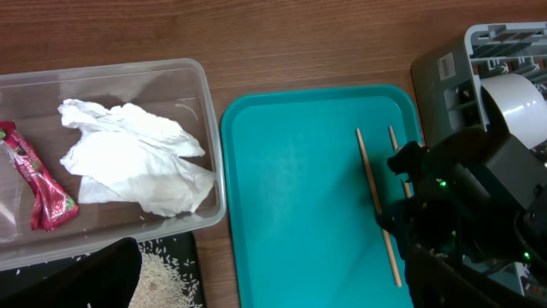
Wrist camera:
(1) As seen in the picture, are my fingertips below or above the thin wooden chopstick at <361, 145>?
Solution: below
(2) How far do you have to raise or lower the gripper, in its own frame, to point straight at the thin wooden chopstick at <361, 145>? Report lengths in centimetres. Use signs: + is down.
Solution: +10.4
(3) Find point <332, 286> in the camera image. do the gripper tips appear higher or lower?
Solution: higher
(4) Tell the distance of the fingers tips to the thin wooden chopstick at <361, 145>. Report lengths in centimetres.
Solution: 36.5
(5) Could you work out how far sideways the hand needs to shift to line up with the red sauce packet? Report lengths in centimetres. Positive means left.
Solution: +26.4
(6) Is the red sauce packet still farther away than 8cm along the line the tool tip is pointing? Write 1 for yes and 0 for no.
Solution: 1
